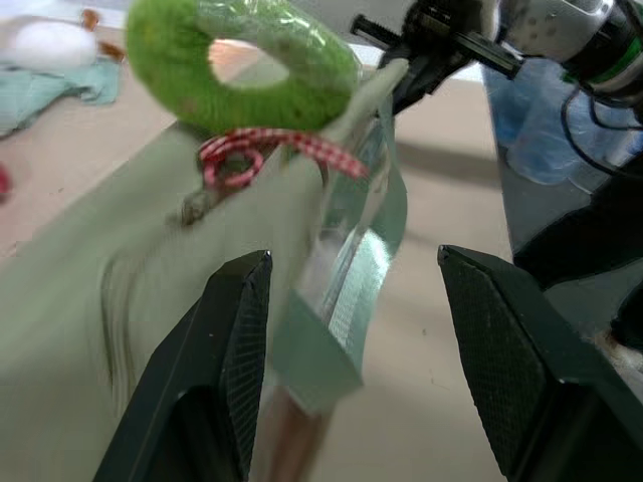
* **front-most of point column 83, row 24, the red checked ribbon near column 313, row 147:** red checked ribbon near column 313, row 147
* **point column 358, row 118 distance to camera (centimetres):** 16.8
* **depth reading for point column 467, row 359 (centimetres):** 8.8
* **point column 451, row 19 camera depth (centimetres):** 25.7
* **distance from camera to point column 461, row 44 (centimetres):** 25.5
